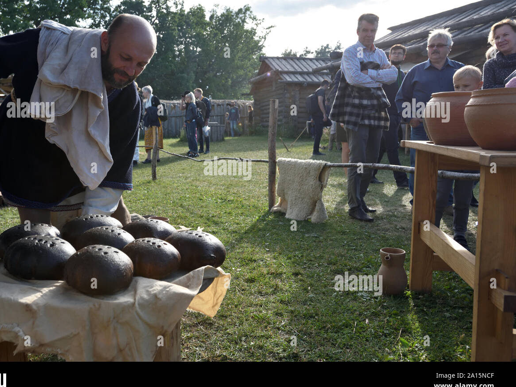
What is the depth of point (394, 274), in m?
3.281
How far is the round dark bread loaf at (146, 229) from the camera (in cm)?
226.8
